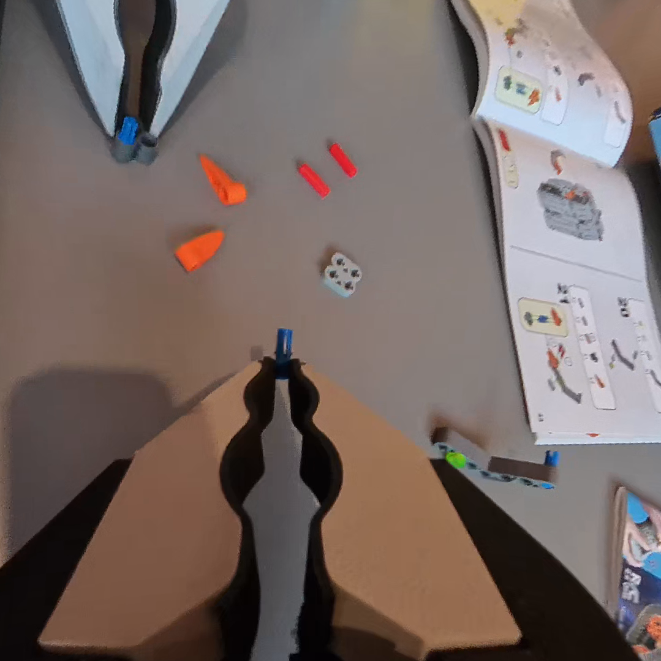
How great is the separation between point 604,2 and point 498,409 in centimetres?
39.1

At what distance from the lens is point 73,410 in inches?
5.72

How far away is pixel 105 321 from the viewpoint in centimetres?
16.2

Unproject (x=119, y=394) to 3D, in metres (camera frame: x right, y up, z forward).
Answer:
(-0.069, -0.022, 0.154)

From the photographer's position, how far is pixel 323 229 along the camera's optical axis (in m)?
0.225

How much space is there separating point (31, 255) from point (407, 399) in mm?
150

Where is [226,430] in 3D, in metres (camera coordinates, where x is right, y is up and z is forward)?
(-0.022, -0.022, 0.100)

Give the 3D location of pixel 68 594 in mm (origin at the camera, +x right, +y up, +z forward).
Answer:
(-37, -38, 62)

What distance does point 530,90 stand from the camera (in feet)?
1.045

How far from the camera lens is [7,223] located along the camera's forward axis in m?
0.159

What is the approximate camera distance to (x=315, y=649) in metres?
0.151

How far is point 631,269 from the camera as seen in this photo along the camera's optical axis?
0.329 meters

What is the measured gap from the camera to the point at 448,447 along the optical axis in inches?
8.09

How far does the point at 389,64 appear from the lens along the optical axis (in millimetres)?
291
